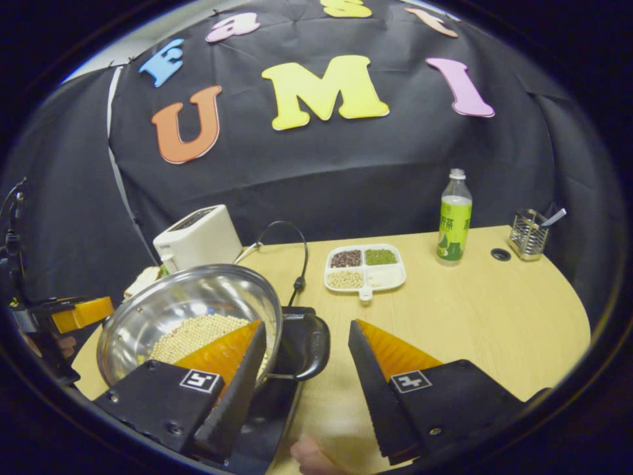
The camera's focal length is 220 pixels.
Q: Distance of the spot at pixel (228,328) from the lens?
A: about 24 cm
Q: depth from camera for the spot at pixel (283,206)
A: about 70 cm
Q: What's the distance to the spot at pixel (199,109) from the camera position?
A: about 51 cm
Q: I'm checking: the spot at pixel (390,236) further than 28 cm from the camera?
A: yes
